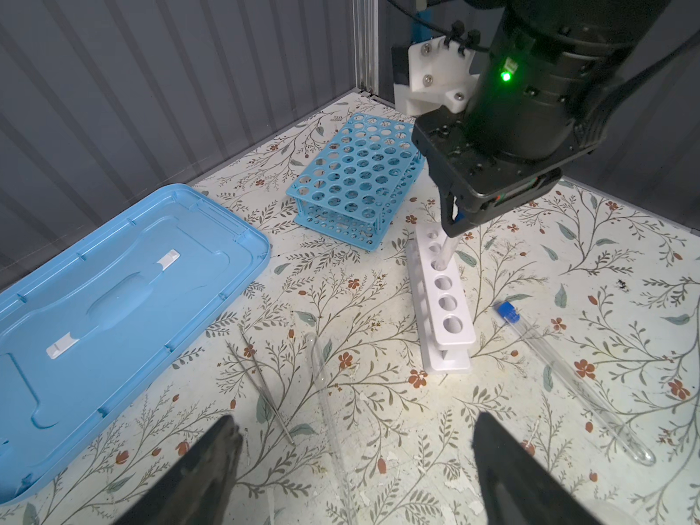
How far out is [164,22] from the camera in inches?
15.96

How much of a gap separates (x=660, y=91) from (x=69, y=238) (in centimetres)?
85.2

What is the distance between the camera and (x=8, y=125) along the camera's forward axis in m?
0.355

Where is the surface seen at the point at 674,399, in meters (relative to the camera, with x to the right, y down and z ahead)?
(0.297, 0.117, 0.264)

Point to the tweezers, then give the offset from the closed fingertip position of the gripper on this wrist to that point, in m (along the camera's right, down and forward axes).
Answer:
(263, 390), offset (-0.088, 0.070, 0.205)

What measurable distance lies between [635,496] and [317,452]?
0.847 ft

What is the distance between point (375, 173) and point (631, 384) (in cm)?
34.0

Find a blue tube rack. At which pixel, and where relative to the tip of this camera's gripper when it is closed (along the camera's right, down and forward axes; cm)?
(356,177), offset (0.8, -15.5, 29.4)

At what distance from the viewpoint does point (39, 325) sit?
0.358 metres

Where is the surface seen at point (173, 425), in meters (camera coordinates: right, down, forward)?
(-0.171, 0.147, 0.288)

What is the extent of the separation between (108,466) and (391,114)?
62.5cm

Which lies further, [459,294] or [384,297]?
[384,297]

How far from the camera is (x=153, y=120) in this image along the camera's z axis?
45.5 centimetres

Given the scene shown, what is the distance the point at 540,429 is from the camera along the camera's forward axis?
10.26 inches

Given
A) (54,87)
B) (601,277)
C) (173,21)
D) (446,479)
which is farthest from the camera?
(173,21)

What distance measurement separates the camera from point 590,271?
347 millimetres

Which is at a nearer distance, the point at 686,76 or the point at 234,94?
the point at 686,76

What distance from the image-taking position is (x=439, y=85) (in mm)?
206

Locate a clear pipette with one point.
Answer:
[326,390]

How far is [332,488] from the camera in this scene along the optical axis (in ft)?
0.817
